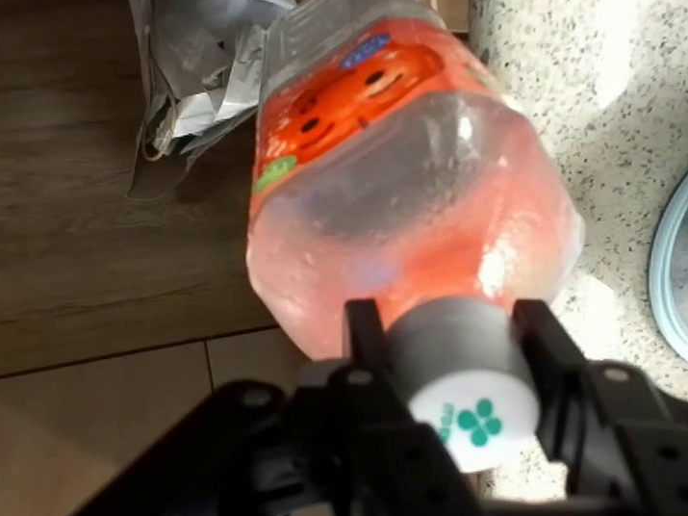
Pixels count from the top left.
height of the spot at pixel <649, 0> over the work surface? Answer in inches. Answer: 0.0 in
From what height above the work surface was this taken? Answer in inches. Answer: 15.3 in
